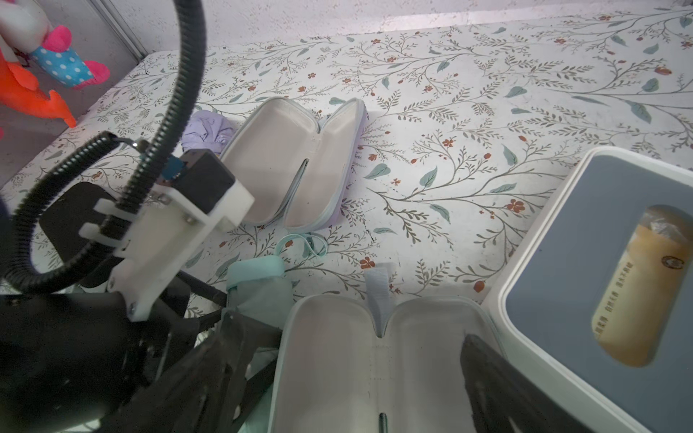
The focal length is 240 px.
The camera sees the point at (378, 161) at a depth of 0.315 m.
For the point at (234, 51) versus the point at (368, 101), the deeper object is the point at (234, 51).
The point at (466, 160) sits 0.295 m from the camera.
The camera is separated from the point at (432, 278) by 0.229 m.
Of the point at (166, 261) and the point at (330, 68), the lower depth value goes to the point at (166, 261).
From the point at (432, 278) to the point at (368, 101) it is 0.277 m.
